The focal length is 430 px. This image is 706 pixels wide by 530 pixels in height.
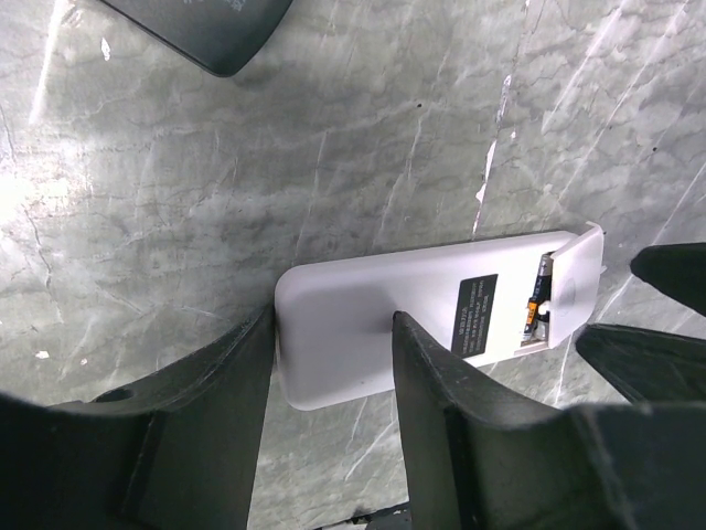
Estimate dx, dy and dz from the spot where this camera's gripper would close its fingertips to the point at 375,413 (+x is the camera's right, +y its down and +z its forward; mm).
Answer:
(17, 48, 45)

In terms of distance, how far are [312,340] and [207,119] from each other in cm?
7.5

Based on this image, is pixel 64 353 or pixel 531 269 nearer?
pixel 64 353

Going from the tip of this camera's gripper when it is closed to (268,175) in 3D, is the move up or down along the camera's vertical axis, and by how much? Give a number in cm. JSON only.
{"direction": "up", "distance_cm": 4.6}

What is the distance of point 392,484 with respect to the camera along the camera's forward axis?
0.725 feet

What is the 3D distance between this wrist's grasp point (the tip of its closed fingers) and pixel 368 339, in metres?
0.01

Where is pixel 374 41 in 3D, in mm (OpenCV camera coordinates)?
(7, -68, 129)

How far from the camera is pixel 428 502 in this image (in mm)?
81

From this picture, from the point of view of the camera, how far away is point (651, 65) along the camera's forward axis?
173 millimetres

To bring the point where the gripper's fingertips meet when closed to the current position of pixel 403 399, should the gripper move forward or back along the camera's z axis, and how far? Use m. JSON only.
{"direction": "back", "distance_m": 0.033}

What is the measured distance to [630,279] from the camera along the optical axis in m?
0.23

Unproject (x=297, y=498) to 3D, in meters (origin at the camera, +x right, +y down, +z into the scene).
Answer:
(-0.025, 0.107, 0.199)

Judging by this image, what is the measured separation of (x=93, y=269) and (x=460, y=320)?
0.409 feet

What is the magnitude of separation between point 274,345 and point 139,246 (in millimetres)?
52

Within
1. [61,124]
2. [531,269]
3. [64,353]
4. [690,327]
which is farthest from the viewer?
[690,327]

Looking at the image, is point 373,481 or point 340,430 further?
point 373,481

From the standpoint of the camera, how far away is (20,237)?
0.12 m

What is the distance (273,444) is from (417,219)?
0.11m

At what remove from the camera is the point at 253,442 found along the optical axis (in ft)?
0.38

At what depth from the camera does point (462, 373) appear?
91 millimetres

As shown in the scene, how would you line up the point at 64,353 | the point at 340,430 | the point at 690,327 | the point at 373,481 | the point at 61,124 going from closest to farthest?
1. the point at 61,124
2. the point at 64,353
3. the point at 340,430
4. the point at 373,481
5. the point at 690,327

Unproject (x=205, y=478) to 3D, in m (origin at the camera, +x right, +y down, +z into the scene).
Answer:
(-0.027, 0.039, 0.079)

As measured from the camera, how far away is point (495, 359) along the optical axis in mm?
182

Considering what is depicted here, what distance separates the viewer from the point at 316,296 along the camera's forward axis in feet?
0.46

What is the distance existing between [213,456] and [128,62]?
97 mm

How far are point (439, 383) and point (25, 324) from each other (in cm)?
11.9

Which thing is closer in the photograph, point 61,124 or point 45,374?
point 61,124
